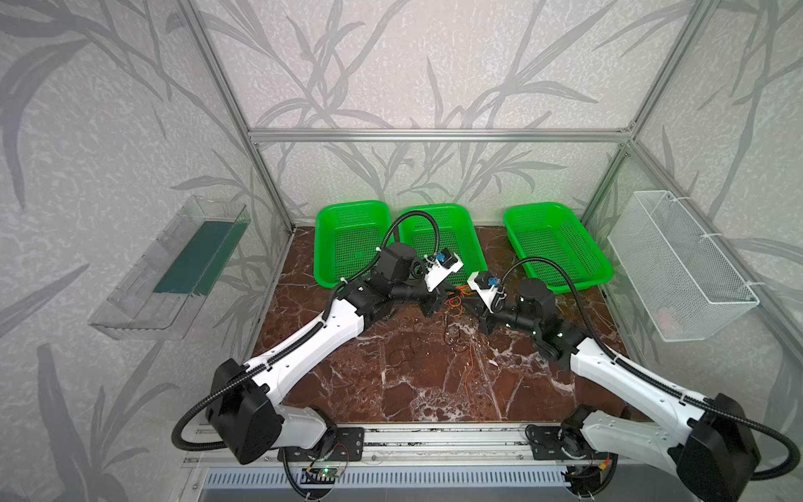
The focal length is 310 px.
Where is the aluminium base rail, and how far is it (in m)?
(387, 445), 0.767 m
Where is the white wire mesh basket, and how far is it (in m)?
(691, 293), 0.634 m
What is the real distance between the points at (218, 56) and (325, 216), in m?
0.557
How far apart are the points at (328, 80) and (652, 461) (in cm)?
110.7
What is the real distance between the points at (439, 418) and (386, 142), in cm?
83.5
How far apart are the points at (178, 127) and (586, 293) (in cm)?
124.6
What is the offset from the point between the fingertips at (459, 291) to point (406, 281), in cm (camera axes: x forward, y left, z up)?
-10.4, 11.8, 3.4
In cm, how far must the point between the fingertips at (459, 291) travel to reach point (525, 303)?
16.8
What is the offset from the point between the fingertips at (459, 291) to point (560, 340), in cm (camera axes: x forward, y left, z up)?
-15.0, -17.0, -7.1
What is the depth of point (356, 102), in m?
0.909
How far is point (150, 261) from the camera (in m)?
0.646
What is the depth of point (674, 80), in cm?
82.7
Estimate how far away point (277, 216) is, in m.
1.190
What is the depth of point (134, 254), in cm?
61.5
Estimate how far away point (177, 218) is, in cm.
71.0
